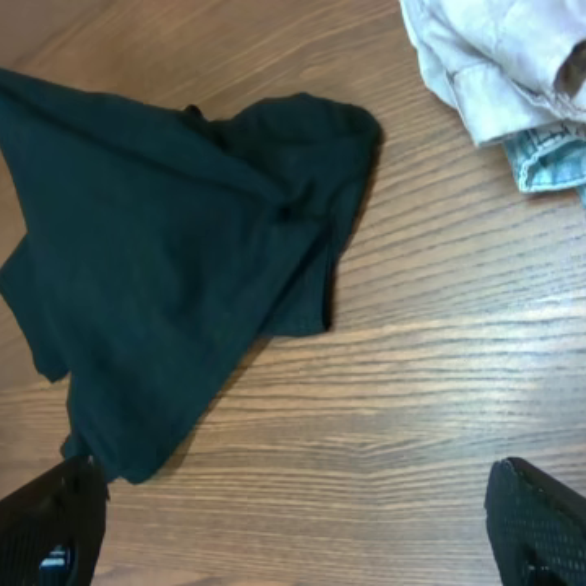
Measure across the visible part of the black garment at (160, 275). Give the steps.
Actual size ≈ 28.9 cm
Edge pixels: (142, 481), (176, 112)
Size in pixels = √((176 - 142)² + (481 - 112)²) = 371 px
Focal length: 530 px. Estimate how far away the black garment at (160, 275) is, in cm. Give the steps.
Distance = focal length × actual size / size in pixels = 530 × 28.9 / 371 = 41.3 cm
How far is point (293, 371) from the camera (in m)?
0.38
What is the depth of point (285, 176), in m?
0.38
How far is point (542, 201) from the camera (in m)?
0.31
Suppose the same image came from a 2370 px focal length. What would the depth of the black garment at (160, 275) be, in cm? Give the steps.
Distance = focal length × actual size / size in pixels = 2370 × 28.9 / 371 = 184.6 cm
